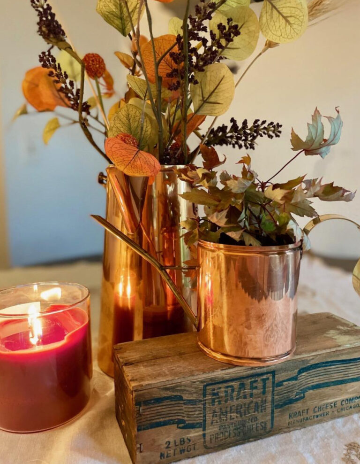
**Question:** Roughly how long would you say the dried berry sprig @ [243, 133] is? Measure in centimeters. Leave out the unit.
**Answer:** 9

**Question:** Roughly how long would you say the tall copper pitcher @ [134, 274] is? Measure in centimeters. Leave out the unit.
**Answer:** 26

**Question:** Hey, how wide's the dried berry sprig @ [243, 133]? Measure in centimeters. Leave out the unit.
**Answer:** 4

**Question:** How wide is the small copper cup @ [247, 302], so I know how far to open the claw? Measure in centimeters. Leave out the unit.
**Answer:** 10

